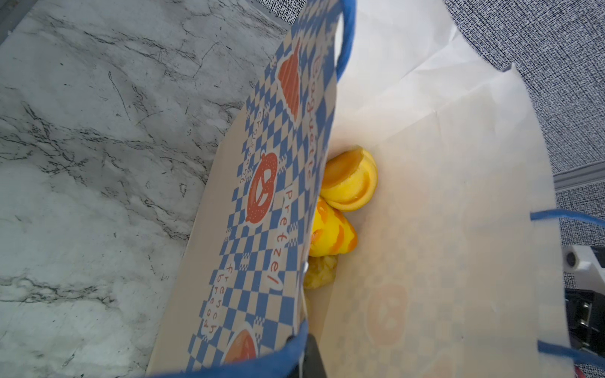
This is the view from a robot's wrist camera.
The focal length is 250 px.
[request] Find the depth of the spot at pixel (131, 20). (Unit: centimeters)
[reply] 32.4 centimeters
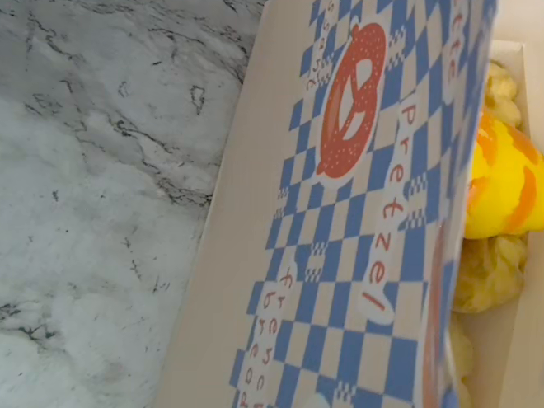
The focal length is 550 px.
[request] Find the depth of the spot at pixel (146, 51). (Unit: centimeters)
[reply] 32.9 centimeters
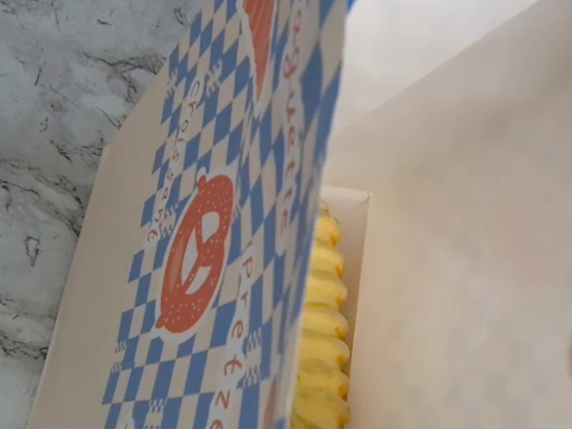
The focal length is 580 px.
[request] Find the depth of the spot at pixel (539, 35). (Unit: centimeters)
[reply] 20.5 centimeters
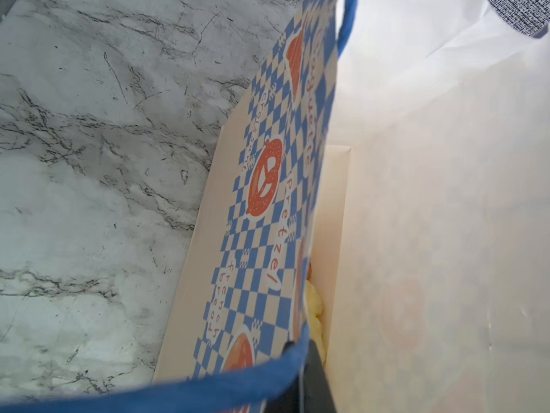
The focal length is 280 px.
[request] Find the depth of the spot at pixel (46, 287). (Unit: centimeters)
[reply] 26.3 centimeters
